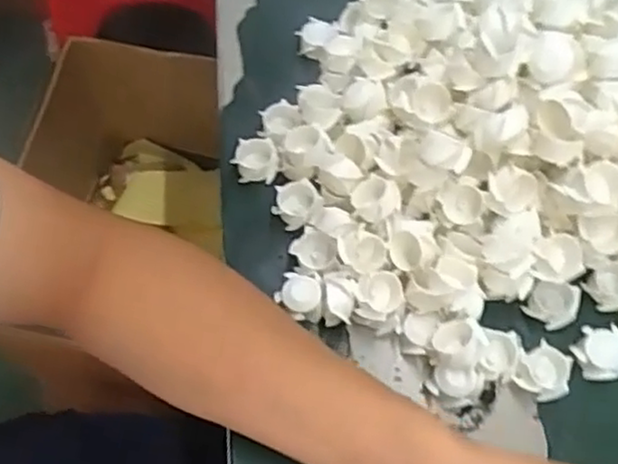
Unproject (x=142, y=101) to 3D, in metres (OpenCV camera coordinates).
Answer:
(-0.246, -0.190, 1.037)

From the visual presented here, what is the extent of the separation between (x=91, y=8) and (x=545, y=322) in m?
0.910

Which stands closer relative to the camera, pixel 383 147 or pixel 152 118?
pixel 383 147

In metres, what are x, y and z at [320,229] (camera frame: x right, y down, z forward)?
(0.007, -0.001, 0.439)

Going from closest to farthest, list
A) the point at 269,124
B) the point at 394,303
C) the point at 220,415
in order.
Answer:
the point at 220,415, the point at 394,303, the point at 269,124

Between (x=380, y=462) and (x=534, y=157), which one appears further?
(x=534, y=157)

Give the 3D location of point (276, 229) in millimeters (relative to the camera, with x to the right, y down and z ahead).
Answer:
(-21, -1, 454)

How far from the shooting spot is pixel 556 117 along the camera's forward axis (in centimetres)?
40.2

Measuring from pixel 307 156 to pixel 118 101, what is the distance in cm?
68.1

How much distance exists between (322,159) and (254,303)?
11.3cm

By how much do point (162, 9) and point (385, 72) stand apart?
696 millimetres

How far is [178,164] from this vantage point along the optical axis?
3.867ft

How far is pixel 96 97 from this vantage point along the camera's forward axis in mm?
1068

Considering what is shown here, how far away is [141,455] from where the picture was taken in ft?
1.935

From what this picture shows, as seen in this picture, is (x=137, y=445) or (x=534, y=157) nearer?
(x=534, y=157)

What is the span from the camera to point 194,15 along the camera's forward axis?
3.473 feet

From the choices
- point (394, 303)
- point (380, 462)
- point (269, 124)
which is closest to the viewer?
point (380, 462)

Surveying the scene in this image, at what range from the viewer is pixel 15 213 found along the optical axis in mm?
348

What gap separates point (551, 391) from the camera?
397mm

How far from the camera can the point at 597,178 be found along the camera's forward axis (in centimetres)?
39.6

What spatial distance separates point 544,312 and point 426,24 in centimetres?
19.7

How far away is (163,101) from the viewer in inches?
40.31

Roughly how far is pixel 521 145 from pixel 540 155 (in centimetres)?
1.3
